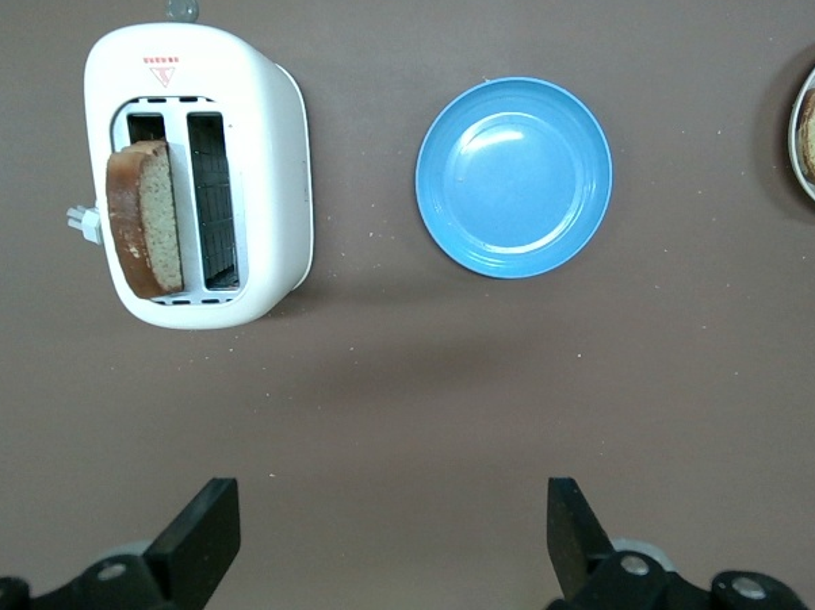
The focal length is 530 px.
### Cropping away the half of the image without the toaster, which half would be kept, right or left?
left

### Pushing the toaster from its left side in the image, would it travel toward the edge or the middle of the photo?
the middle

